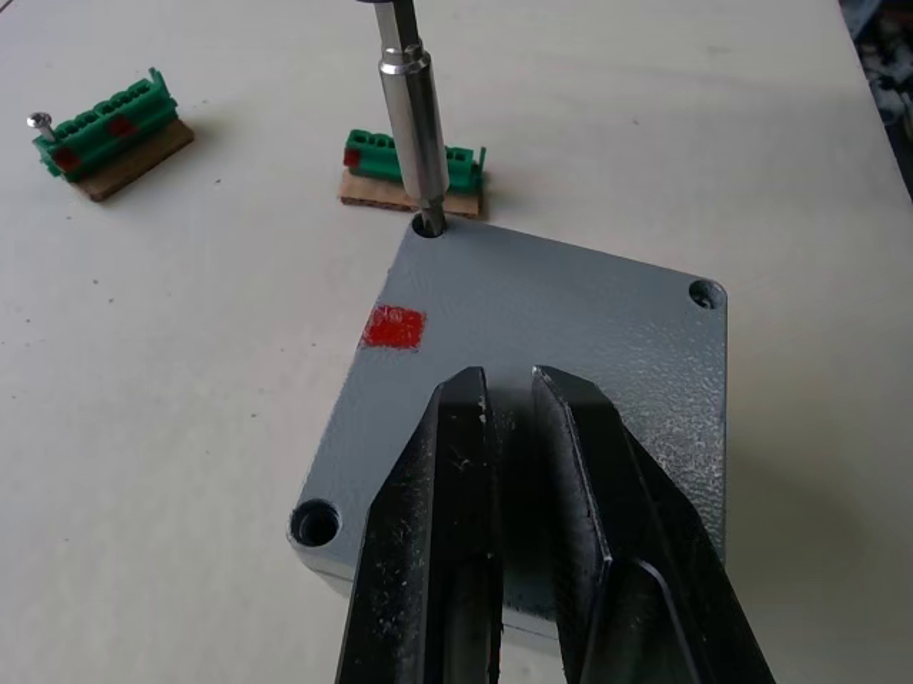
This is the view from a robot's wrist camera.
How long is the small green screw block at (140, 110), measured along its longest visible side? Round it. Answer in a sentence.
At full length, the small green screw block at (140, 110) measures close to 5 centimeters.

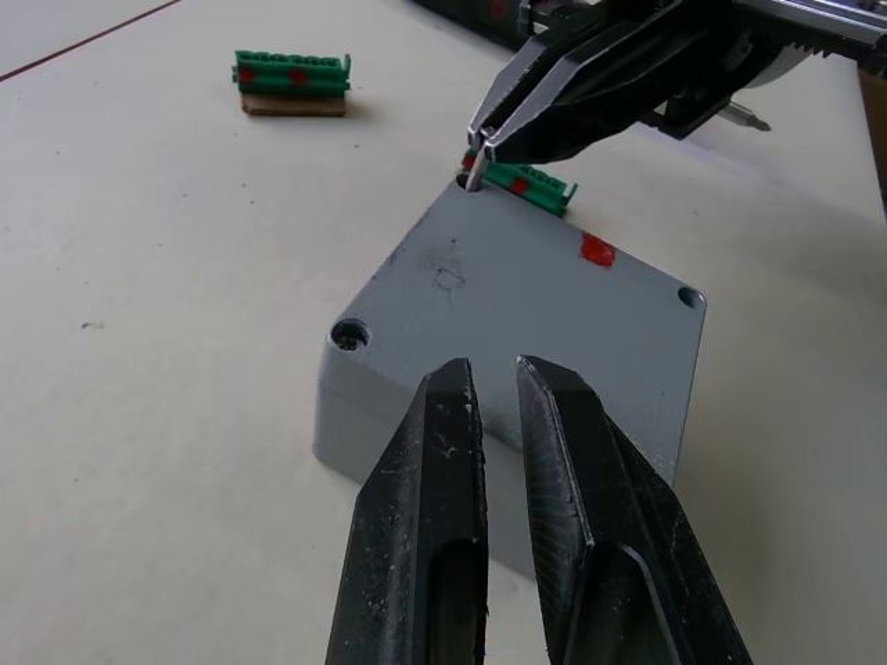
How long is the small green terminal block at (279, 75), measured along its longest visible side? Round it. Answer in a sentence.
At full length, the small green terminal block at (279, 75) measures close to 5 centimeters.

